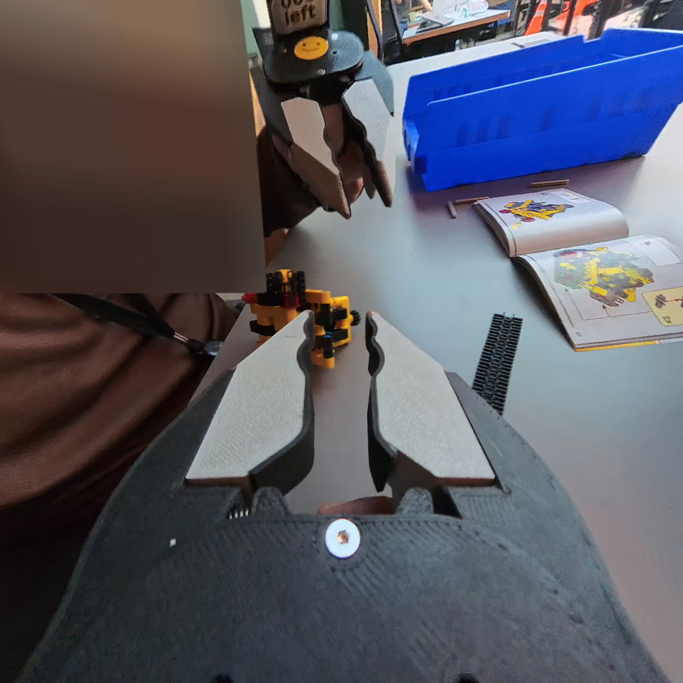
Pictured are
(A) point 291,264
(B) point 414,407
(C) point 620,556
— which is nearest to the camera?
(B) point 414,407

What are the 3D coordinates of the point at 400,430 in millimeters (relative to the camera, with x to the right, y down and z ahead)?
(15, 23, 74)

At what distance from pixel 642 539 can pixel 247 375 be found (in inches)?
7.43

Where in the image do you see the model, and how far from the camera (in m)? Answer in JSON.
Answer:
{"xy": [322, 315], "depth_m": 0.200}

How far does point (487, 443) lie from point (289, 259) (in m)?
0.326

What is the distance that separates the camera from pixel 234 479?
0.063m

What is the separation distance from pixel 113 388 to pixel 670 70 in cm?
63.6

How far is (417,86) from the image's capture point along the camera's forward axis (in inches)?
18.33

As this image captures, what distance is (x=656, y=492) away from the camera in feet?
0.460

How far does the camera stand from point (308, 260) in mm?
346

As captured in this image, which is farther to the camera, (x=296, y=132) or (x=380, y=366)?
(x=296, y=132)

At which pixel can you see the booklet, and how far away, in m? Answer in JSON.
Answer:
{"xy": [591, 281], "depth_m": 0.221}

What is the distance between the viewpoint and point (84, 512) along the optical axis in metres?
0.267

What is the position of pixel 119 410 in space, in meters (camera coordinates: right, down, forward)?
(-0.208, 0.065, 0.269)

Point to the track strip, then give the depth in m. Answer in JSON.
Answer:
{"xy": [499, 362], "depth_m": 0.204}

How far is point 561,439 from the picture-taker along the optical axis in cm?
16.4

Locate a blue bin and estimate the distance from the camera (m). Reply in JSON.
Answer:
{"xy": [536, 122], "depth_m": 0.333}

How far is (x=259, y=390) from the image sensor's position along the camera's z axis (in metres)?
0.087

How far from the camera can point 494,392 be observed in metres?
0.189

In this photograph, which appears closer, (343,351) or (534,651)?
(534,651)

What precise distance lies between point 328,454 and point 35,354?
0.244 meters
